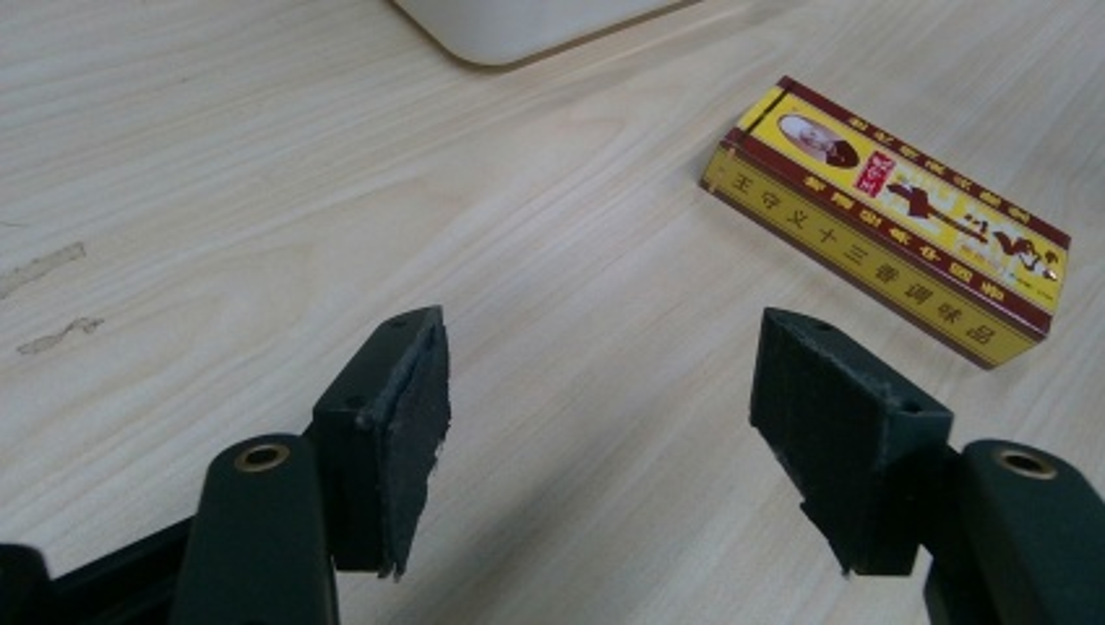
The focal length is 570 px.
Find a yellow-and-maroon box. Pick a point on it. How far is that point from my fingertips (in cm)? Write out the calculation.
Where the fingertips would meet: at (603, 345), depth ~ 11.2 cm
Yellow-and-maroon box: at (926, 240), depth ~ 18.4 cm
Ahead = object depth - fingertip depth = 18.4 - 11.2 = 7.2 cm
Right of the fingertips ~ 11.3 cm
Down from the fingertips ~ -3.0 cm
Distance = sqrt(ahead**2 + right**2 + down**2) = sqrt(7.2**2 + 11.3**2 + (-3.0)**2) = 13.7 cm
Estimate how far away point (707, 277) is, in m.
0.194
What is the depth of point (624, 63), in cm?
25.2
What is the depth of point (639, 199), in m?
0.208
